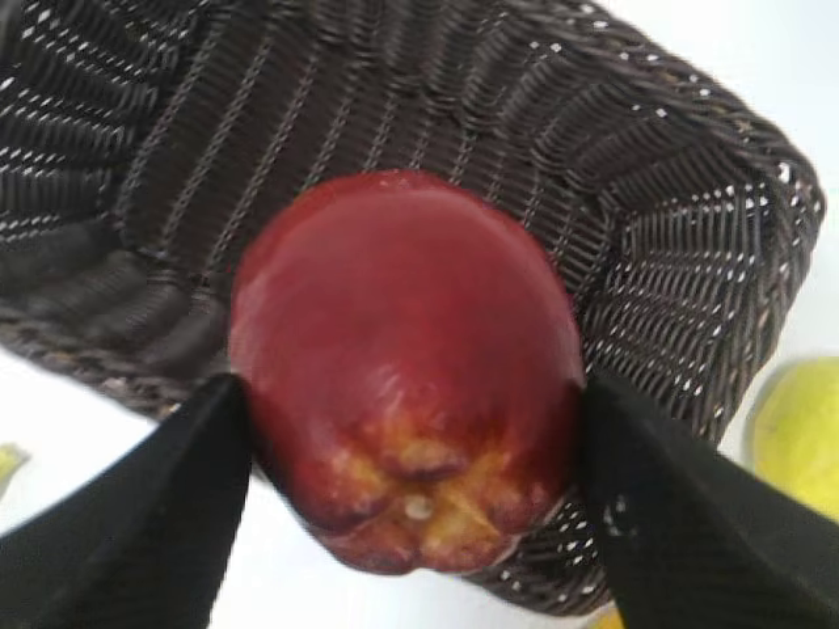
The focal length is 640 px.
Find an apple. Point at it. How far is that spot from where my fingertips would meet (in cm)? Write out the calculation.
Where the fingertips would meet: pixel (416, 425), depth ≈ 12.1 cm
Apple: pixel (407, 354), depth ≈ 9.6 cm
Forward = object depth - fingertip depth = 9.6 - 12.1 = -2.5 cm
Right of the fingertips ≈ -0.1 cm
Down from the fingertips ≈ -1.6 cm
Straight-line distance = sqrt(forward^2 + right^2 + down^2) = sqrt((-2.5)^2 + (-0.1)^2 + (-1.6)^2) = 3.0 cm
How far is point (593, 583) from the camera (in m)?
0.231
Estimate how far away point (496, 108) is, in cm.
29.9
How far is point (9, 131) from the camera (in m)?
0.263
